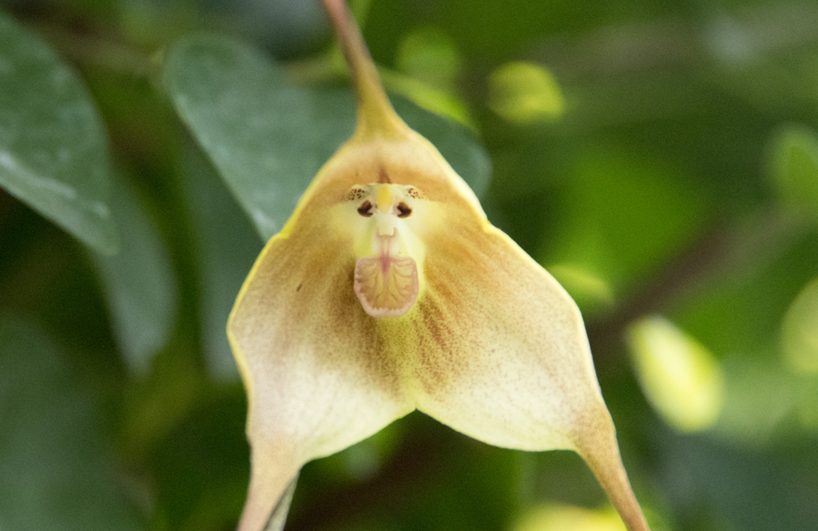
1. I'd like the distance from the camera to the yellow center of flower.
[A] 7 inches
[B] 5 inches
[B]
